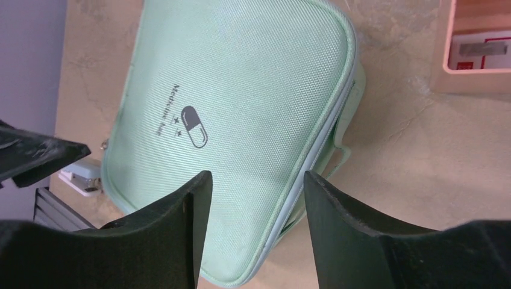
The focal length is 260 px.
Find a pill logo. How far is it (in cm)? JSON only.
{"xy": [190, 118], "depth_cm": 23.3}
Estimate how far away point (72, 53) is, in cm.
49.1
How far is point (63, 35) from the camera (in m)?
0.528
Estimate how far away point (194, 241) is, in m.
0.109
